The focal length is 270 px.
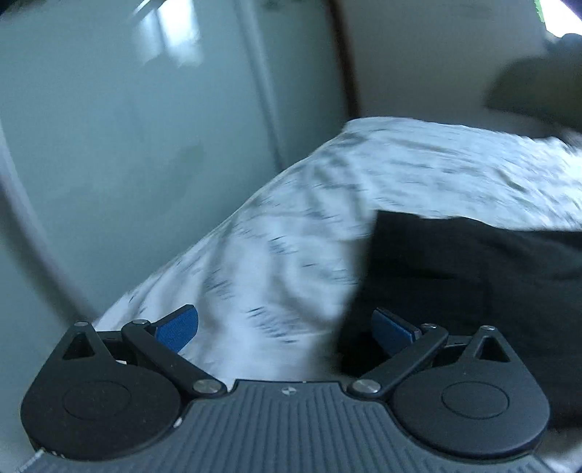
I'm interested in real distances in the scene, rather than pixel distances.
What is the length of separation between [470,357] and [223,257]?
0.224 meters

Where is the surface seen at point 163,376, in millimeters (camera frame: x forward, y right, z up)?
(66, -36, -38)

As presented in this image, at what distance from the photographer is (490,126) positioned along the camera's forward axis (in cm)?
101.2

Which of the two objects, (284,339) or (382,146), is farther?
(382,146)

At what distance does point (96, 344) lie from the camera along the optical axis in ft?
0.230

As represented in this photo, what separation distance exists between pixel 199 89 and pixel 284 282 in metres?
0.602

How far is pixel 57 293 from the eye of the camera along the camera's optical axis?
37.6cm

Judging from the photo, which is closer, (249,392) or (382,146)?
(249,392)

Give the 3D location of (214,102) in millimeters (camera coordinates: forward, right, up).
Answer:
(631, -196, 379)

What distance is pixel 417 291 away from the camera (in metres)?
0.186

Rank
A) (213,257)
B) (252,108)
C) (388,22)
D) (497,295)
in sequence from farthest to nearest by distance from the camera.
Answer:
(388,22) > (252,108) > (213,257) > (497,295)

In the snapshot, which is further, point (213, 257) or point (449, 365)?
point (213, 257)

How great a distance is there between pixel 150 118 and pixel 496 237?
0.641m

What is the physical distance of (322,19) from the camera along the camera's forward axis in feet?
3.425

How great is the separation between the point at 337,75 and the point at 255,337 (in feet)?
4.887

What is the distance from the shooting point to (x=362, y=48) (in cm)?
117.2

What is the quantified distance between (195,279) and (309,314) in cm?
11.4

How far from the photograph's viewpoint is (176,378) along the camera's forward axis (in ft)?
0.207

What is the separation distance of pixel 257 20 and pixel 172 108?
0.504 meters

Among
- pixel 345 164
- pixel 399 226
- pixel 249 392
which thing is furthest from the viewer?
pixel 345 164

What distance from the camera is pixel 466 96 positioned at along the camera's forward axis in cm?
101.5

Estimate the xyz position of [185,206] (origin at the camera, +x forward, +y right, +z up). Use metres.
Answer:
(0.627, -0.249, 0.094)

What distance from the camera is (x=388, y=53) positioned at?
111.7 centimetres
